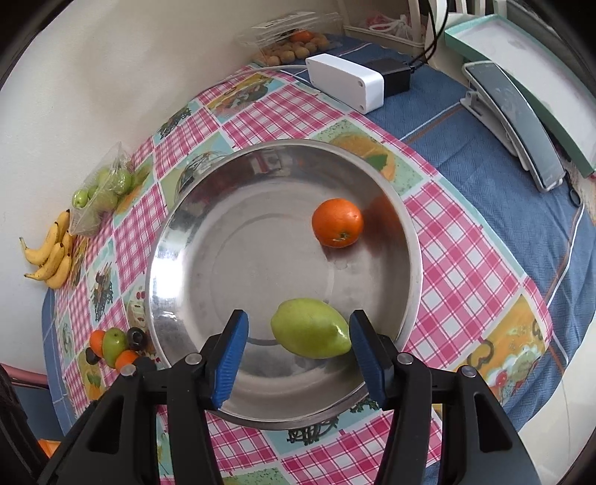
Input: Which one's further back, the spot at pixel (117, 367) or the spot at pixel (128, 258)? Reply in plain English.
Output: Depth comparison of the spot at pixel (117, 367) and the spot at pixel (128, 258): the farther is the spot at pixel (128, 258).
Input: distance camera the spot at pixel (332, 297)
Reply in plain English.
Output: The depth of the spot at pixel (332, 297) is 17.1 centimetres.
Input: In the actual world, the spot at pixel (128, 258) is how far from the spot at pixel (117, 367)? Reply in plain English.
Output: Going straight from the spot at pixel (128, 258) to the spot at pixel (117, 367) covers 15.6 centimetres.
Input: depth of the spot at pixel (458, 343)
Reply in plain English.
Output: The camera is separated from the spot at pixel (458, 343) by 12.9 centimetres.
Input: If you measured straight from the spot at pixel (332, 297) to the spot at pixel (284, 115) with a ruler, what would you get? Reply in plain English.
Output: Taking depth into account, the spot at pixel (332, 297) and the spot at pixel (284, 115) are 22.9 centimetres apart.
